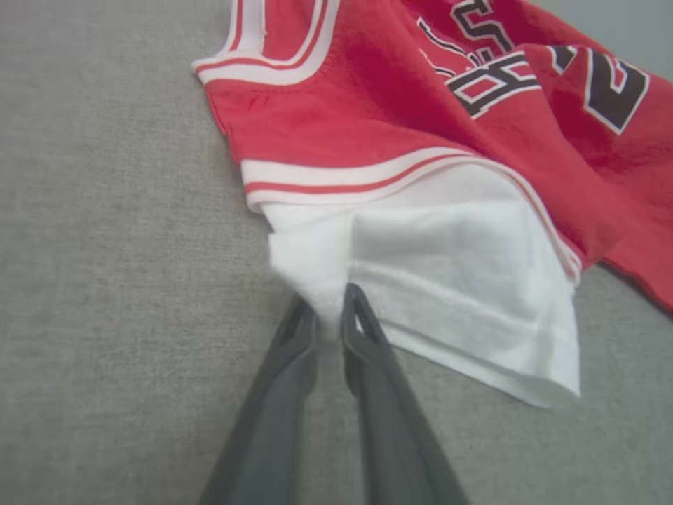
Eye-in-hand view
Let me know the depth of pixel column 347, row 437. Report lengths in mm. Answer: 99 mm.
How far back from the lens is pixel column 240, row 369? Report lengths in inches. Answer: 3.9 in.
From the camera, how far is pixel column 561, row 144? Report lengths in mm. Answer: 155 mm.
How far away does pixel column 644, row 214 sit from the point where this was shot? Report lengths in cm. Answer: 21.0 cm.
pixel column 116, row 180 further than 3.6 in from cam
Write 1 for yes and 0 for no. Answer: 1
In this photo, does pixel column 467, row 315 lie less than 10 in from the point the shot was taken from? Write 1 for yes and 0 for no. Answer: 1
